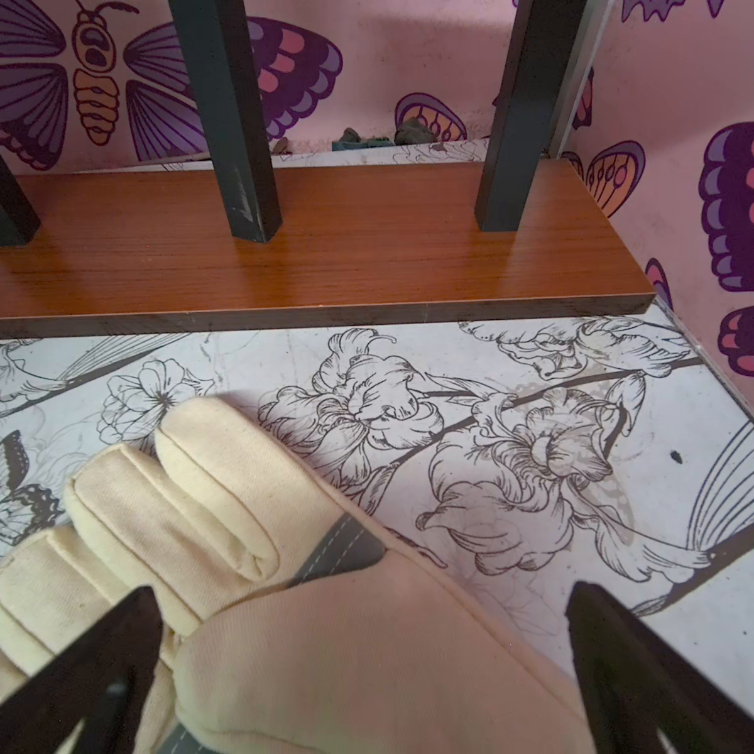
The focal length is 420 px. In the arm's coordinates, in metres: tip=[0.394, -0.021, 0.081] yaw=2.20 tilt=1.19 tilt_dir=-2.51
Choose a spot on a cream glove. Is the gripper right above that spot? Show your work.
Cream glove: pixel (231, 521)
Where the gripper would land: (367, 658)
Gap right in the picture: about -0.053 m
Gap up in the picture: about 0.042 m
Picture right, in the arm's axes = (cos(yaw), sin(yaw)) = (cos(2.20), sin(2.20)) = (-0.589, 0.808)
Picture up, in the arm's axes = (-sin(yaw), cos(yaw)) = (-0.808, -0.589)
Move = gap right * picture right + gap up * picture up = -0.053 * (-0.589, 0.808) + 0.042 * (-0.808, -0.589) = (-0.003, -0.068) m
New position = tip + move = (0.394, -0.021) + (-0.003, -0.068) = (0.391, -0.089) m
Length of the move = sqrt((-0.003)^2 + (-0.068)^2) = 0.068 m
Lined up (within 0.02 m)? 0.068 >= 0.02, so no
